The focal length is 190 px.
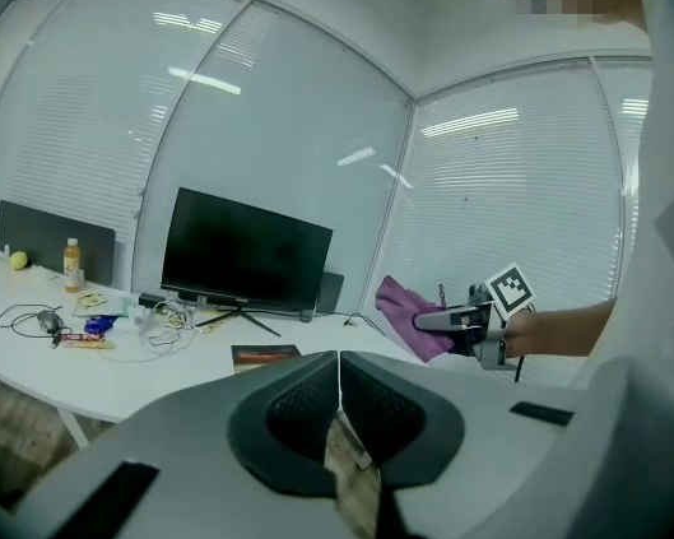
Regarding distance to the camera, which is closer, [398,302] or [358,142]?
[398,302]

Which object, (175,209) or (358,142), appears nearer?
(175,209)

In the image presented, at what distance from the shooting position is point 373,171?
1.059 metres

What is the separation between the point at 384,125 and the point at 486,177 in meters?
0.707

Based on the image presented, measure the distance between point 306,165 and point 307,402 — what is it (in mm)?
976

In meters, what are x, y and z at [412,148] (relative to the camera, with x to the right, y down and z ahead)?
(0.495, -0.796, 1.078)

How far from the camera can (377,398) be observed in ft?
0.247

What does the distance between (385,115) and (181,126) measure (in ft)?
3.726

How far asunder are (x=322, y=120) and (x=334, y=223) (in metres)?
0.555

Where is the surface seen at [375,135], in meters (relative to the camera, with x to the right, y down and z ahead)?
(0.231, -0.815, 1.005)

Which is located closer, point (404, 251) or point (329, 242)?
point (329, 242)

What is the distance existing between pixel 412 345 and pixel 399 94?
5.113ft

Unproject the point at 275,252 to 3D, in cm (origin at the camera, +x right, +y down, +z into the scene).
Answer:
(-23.6, -6.3, 72.2)

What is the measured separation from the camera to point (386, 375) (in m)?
0.077

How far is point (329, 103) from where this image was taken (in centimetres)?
81.9

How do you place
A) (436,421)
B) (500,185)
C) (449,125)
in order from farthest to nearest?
(449,125) > (500,185) > (436,421)

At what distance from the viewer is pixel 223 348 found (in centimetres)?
54.7

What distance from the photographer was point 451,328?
264 mm

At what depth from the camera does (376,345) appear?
0.887 m

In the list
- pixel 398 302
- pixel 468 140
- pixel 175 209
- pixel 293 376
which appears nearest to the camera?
pixel 293 376

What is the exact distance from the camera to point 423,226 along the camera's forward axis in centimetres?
97.4

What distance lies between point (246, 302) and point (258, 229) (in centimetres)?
28.4

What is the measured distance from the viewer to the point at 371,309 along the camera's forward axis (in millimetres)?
1199
